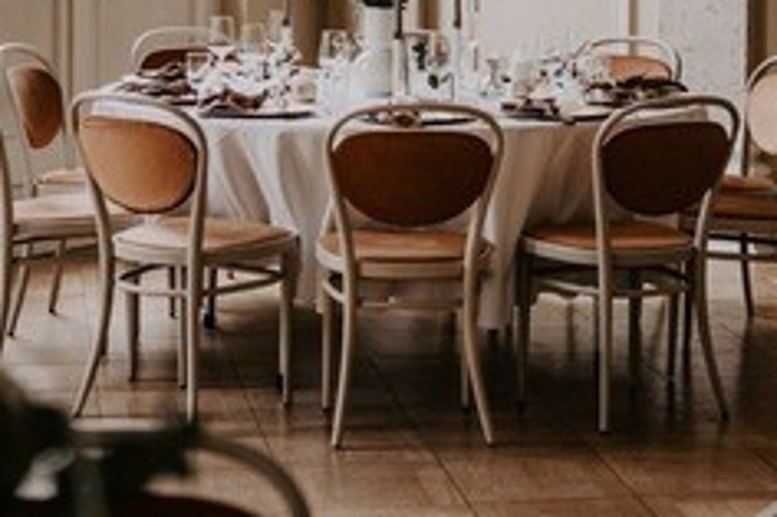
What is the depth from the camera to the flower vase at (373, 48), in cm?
707.8
